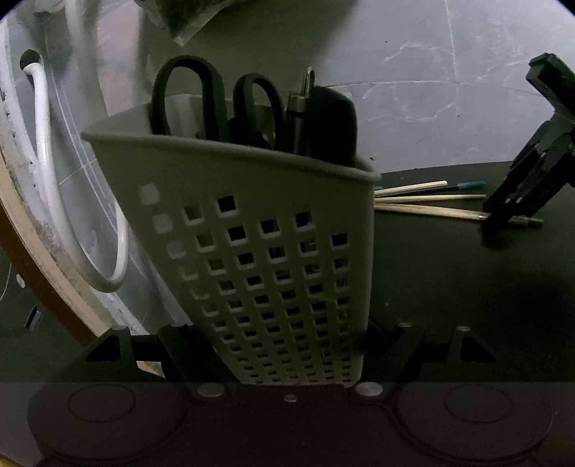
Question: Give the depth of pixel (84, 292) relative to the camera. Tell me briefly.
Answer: Roughly 32.9 cm.

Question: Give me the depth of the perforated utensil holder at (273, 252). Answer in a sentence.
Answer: The camera is 8.6 cm from the perforated utensil holder at (273, 252).

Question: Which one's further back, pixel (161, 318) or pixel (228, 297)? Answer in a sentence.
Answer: Pixel (161, 318) is more distant.

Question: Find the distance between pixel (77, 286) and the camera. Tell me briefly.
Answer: Around 31.8 cm.

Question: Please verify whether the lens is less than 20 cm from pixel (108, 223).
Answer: nope

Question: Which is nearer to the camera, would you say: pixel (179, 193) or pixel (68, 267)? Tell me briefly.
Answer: Looks like pixel (179, 193).

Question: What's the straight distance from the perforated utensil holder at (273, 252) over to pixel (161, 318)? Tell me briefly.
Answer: Best guess: 51.0 cm.

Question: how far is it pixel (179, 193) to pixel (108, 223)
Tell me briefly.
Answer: Best guess: 43.9 cm.

